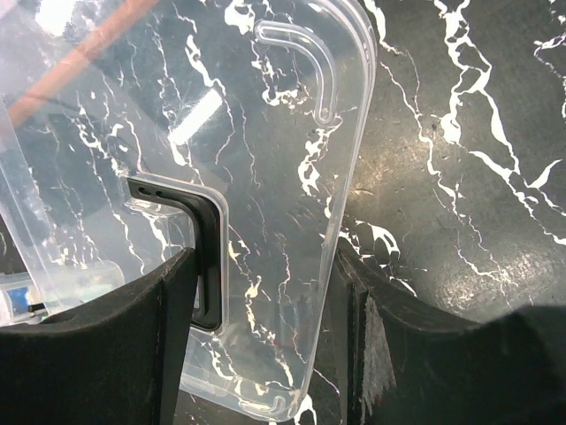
- Determine whether pixel (111,372) is positioned farther from the camera than pixel (484,217).
- no
- Determine whether pixel (88,119) is positioned farther from the camera than pixel (280,321).
- yes
- Determine whether pixel (140,411) is positioned farther from the camera than pixel (270,166).
- no
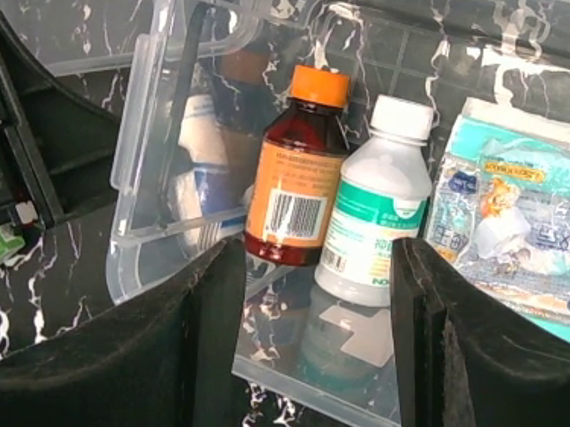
- Determine whether pixel (446,357) is positioned farther from the camera than pixel (263,382).
- no
- Determine whether pixel (263,128) is positioned farther from the camera than pixel (280,335).
- yes
- Determine whether pixel (356,129) is positioned farther from the camera than pixel (44,50).
- no
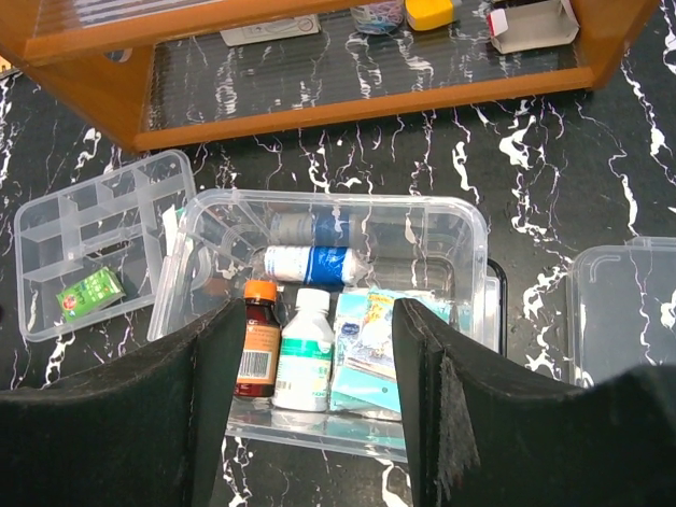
- Determine whether pixel (665,411) is positioned farther from the camera than pixel (619,100).
- no
- Determine whether pixel (298,136) is positioned farther from the camera than pixel (600,366).
- yes
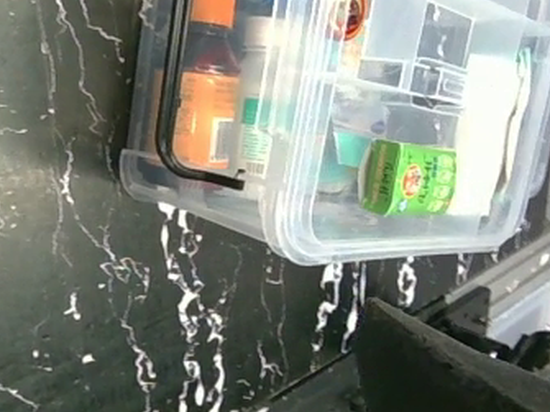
- Determine whether pixel (547,233) is positioned farther from the camera than pixel (173,238).
- yes
- Determine whether pixel (104,79) is positioned farther from the camera than pixel (288,153).
- yes
